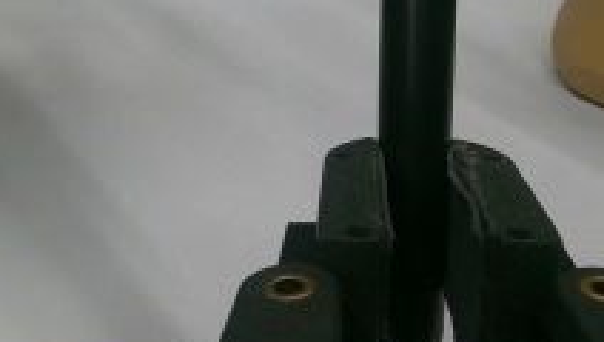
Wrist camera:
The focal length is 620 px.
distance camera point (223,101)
Roughly 9.4 inches from the viewpoint.
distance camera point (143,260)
Roughly 7.1 inches from the viewpoint.
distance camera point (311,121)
Roughly 9.0 inches from the viewpoint.
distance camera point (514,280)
Roughly 2.8 inches from the viewpoint.
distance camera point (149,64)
Roughly 10.4 inches from the viewpoint.
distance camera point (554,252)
Roughly 2.7 inches from the viewpoint.
